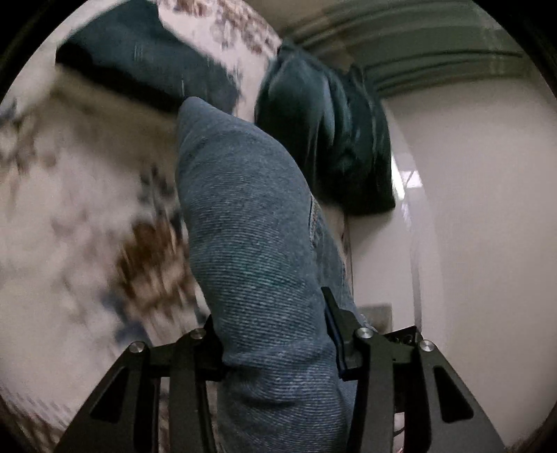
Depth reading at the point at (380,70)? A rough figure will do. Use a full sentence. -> The distance from the camera to the point at (380,70) is 1058 mm.
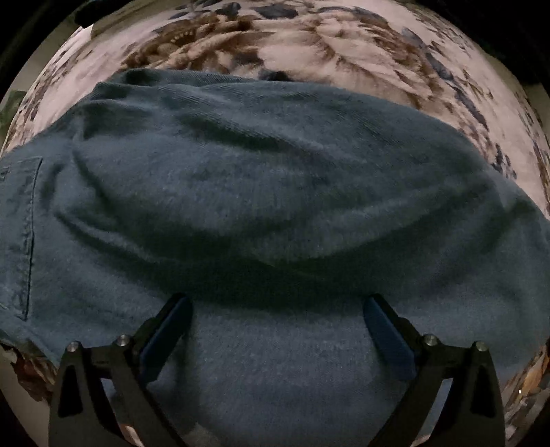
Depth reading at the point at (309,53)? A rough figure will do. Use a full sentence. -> The distance from the camera to the point at (309,53) is 108 mm.
